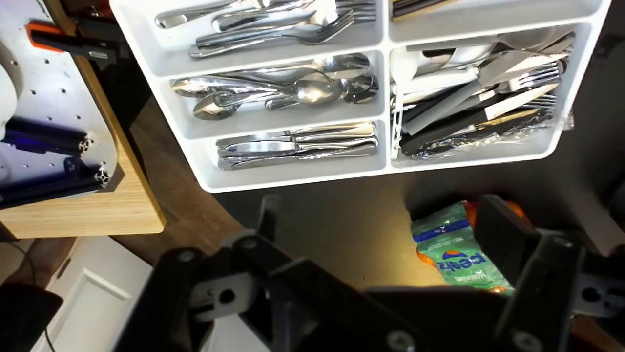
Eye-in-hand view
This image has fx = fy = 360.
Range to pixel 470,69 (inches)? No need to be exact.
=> 17 in.
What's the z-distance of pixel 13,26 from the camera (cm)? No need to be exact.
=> 41 cm.
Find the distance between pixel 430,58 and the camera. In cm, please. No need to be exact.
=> 44 cm.
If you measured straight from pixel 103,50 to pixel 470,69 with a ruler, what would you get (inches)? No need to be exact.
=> 17 in.
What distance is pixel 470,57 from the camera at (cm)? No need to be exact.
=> 42 cm.
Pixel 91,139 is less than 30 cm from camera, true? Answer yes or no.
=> No.
